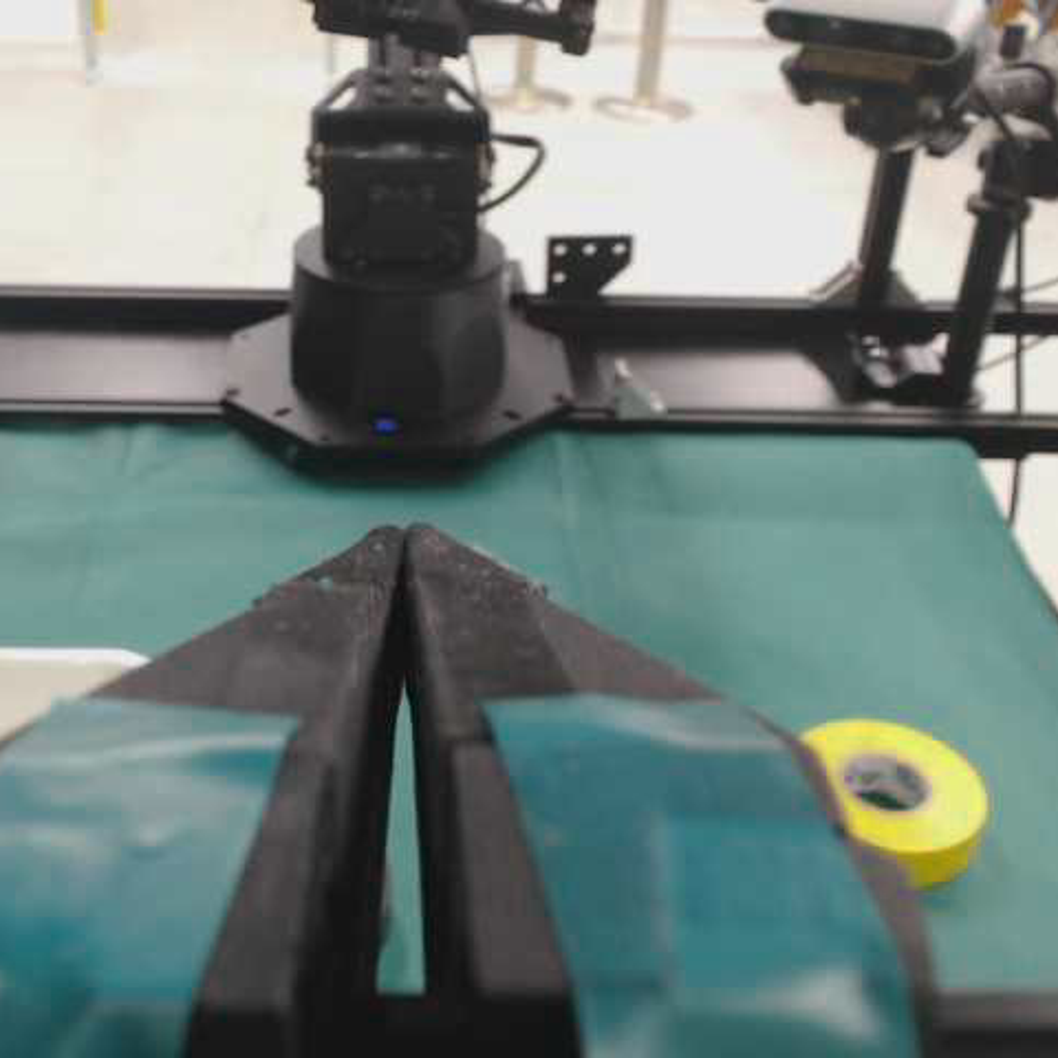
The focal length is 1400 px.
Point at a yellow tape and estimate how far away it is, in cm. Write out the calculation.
Location: (915, 803)
Edges: (820, 726), (975, 849)
Size in pixels = √((975 − 820)² + (849 − 726)²) = 198 px
Physical size ≈ 7.6 cm
Depth = focal length × physical size ÷ size in pixels = 1400 × 7.6 ÷ 198 = 53.7 cm
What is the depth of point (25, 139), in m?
4.211
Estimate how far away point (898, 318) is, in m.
0.973
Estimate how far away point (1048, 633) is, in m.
0.669
